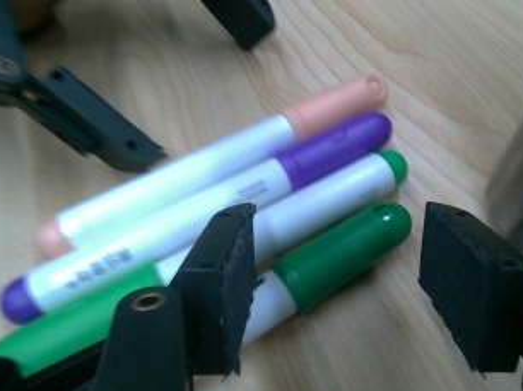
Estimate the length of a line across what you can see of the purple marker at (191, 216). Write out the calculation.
Physical span ≈ 13.2 cm
Edges: (2, 306), (390, 123)
Span in pixels = √((390 - 2)² + (306 - 123)²) = 429 px
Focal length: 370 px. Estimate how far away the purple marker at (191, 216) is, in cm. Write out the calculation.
Distance = focal length · physical span / span in pixels = 370 · 13.2 / 429 = 11.4 cm
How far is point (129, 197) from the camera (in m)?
0.117
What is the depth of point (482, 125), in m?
0.159
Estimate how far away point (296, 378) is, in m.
0.106
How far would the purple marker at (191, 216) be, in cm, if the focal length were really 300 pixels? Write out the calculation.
Distance = focal length · physical span / span in pixels = 300 · 13.2 / 429 = 9.2 cm
